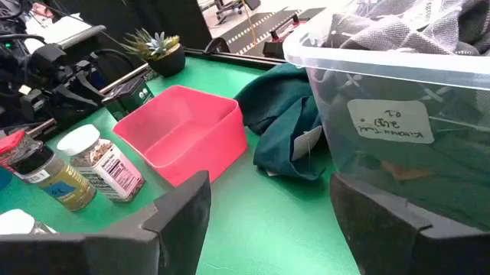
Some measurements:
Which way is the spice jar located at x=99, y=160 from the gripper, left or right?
Should be left.

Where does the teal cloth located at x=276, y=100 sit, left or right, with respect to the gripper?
That's right.

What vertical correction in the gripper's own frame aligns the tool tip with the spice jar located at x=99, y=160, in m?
Move 0.076 metres down.

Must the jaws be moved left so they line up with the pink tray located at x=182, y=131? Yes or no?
Yes

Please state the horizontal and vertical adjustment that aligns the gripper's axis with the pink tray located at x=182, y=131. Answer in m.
Shift 0.123 metres left and 0.081 metres down.

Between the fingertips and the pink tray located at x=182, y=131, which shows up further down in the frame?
The fingertips are further down in the frame.

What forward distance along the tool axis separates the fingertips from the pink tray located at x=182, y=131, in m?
Something like 0.307 metres.

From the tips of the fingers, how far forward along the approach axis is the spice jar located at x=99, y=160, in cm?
About 17.6 centimetres, forward only.

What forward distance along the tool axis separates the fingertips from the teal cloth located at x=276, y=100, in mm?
About 205 millimetres.

